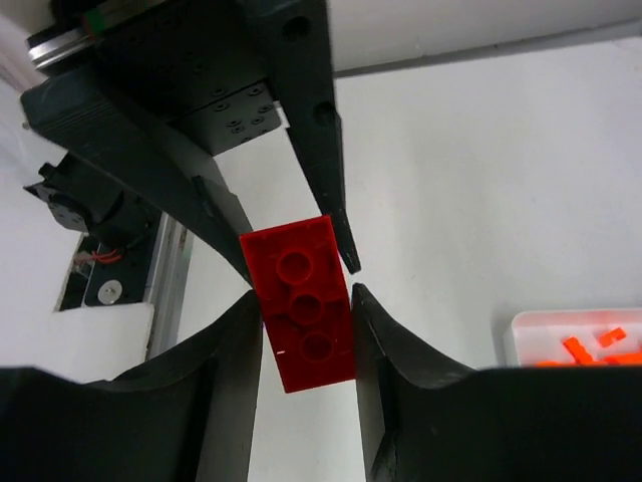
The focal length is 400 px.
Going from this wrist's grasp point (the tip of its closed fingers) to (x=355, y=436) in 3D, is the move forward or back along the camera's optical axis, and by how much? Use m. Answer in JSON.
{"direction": "forward", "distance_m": 0.202}

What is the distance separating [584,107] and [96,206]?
574 mm

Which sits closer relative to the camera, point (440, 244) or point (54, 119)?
point (54, 119)

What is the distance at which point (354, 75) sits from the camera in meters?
0.59

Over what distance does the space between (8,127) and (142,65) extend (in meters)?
0.30

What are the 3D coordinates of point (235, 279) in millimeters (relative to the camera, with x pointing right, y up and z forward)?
(-100, -41, 451)

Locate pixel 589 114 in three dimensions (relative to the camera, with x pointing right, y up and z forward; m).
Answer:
(0.327, 0.158, 0.481)

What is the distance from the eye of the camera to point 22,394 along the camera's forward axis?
3.3 cm

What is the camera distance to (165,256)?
488 millimetres

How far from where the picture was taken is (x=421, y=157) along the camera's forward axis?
49.3 cm

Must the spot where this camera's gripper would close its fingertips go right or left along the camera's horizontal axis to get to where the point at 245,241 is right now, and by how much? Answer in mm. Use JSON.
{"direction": "left", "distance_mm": 22}

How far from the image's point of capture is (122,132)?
0.12 m

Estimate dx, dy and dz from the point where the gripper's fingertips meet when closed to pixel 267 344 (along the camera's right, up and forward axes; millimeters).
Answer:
(-52, -84, 257)

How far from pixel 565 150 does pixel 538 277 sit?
17.5 centimetres

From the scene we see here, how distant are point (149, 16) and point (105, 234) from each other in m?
0.40

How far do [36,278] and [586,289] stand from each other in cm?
62.7

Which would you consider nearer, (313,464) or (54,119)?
(54,119)

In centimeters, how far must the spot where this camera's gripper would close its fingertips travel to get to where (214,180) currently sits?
6.4

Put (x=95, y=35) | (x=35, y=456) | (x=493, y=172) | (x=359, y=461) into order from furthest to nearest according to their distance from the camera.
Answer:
(x=493, y=172) → (x=359, y=461) → (x=95, y=35) → (x=35, y=456)

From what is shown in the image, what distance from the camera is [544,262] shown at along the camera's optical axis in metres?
0.40

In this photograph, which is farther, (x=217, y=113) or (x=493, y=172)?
(x=493, y=172)

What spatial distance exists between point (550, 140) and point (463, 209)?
0.15 meters

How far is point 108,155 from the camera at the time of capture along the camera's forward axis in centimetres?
11.9

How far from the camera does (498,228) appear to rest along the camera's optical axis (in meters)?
0.43

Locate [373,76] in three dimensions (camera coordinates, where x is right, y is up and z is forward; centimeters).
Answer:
(7.5, 24.5, 58.1)

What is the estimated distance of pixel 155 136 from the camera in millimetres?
127

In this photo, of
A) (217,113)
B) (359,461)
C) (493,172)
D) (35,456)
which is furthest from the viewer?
(493,172)
